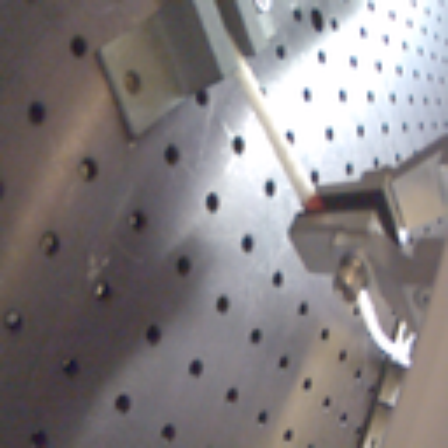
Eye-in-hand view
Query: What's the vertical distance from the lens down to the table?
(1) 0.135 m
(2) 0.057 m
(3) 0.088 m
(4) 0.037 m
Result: (1)
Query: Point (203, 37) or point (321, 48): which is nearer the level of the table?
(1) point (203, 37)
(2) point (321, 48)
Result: (2)
